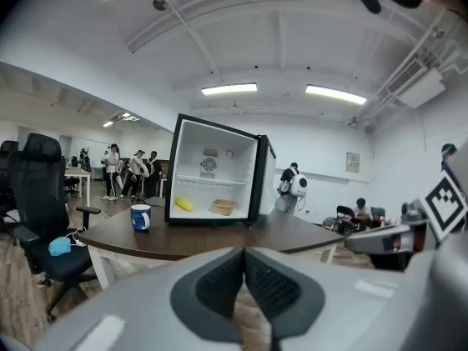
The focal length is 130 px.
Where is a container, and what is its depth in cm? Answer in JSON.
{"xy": [222, 208], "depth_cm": 61.2}
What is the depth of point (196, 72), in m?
2.342
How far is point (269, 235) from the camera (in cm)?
57.2
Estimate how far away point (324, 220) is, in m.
3.098
